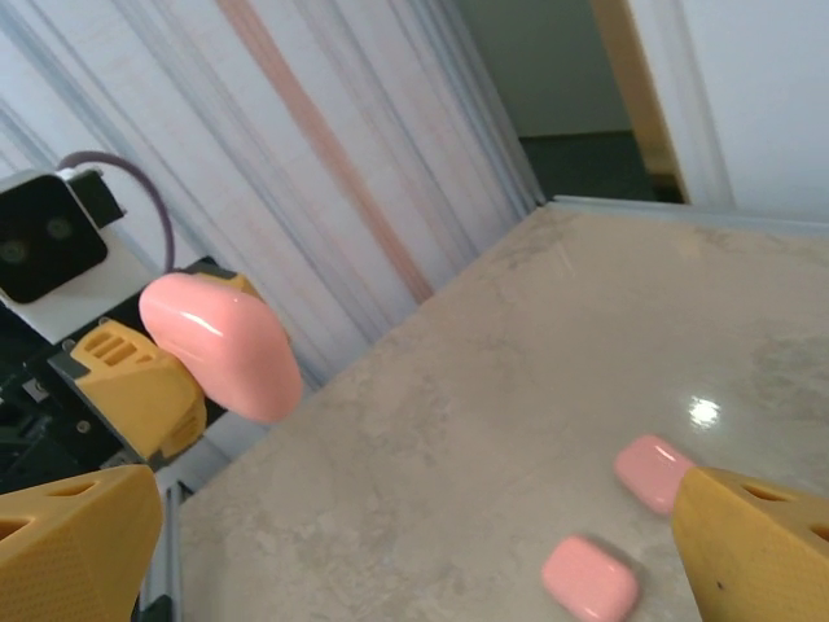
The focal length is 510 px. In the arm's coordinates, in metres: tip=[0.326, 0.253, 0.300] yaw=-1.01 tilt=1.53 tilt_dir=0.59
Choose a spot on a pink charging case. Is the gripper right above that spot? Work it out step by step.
Pink charging case: at (226, 336)
Going straight down, the gripper lands: below the picture
Error right in the picture ≈ -0.046 m
Error up in the picture ≈ 0.053 m
Picture right, in the arm's axes = (cos(yaw), sin(yaw)) = (cos(-1.01), sin(-1.01)) = (0.532, -0.847)
Picture up, in the arm's axes = (-sin(yaw), cos(yaw)) = (0.847, 0.532)
Move = error right × picture right + error up × picture up = -0.046 × (0.532, -0.847) + 0.053 × (0.847, 0.532) = (0.020, 0.067) m
Target = tip + move = (0.326, 0.253) + (0.020, 0.067) = (0.346, 0.320) m
Distance to move = √(0.020² + 0.067²) = 0.070 m
Lined up (within 0.02 m)? 0.070 ≥ 0.02, so no
